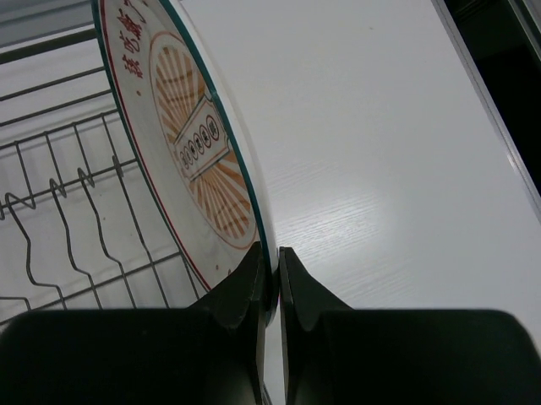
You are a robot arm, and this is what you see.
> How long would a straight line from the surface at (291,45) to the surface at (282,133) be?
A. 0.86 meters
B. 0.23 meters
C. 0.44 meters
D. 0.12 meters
D. 0.12 meters
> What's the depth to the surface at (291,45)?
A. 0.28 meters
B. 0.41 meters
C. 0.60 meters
B. 0.41 meters
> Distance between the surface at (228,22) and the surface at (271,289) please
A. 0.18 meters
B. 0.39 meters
B. 0.39 meters
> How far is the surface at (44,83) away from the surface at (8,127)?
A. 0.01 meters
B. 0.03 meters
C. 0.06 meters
C. 0.06 meters
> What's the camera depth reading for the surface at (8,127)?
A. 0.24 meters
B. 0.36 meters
B. 0.36 meters
